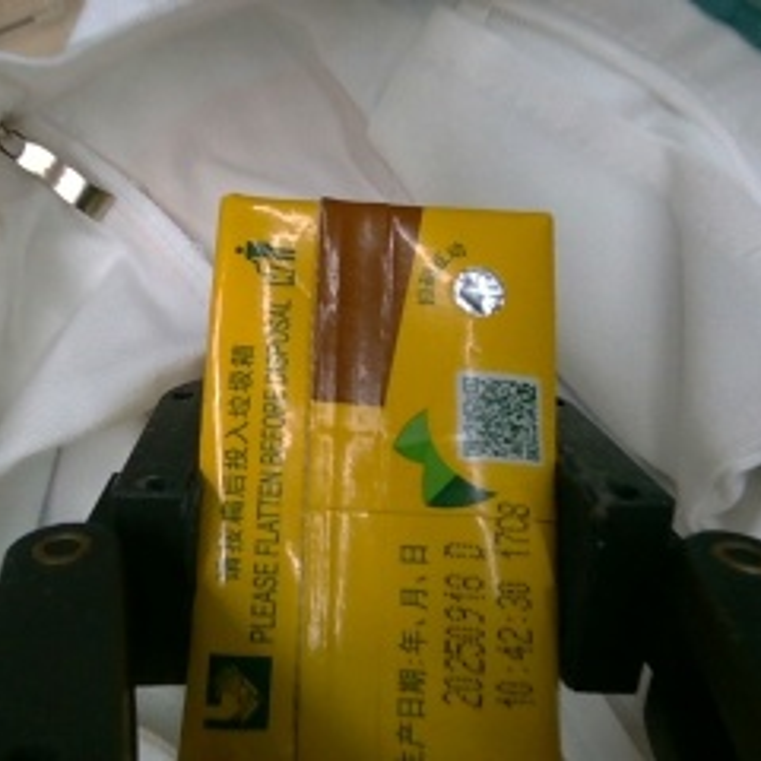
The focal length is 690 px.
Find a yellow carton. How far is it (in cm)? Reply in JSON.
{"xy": [372, 657], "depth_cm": 7.3}
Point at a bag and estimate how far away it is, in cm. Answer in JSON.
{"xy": [759, 353], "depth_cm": 14.7}
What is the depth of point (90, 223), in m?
0.188
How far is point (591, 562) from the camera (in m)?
0.070
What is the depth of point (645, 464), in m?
0.188
